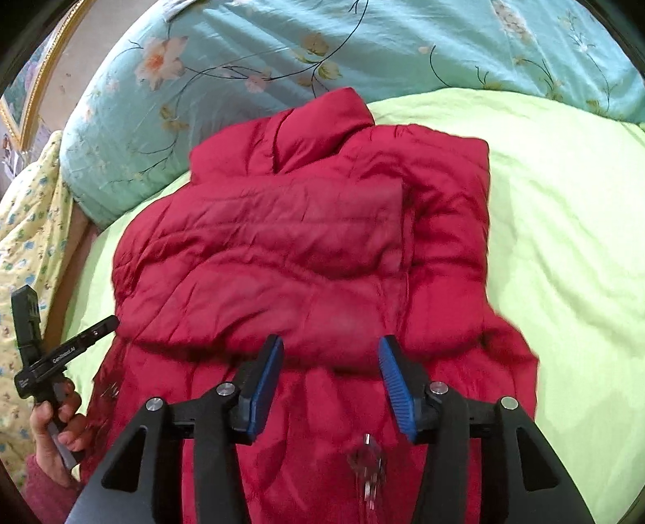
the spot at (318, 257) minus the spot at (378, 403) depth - 2.9cm
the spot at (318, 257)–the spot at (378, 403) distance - 9.2cm
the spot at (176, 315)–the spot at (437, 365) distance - 18.6cm
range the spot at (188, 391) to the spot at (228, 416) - 15.7cm
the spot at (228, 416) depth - 6.3cm
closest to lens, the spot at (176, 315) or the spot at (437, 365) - the spot at (437, 365)
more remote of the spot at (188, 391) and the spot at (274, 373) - the spot at (188, 391)
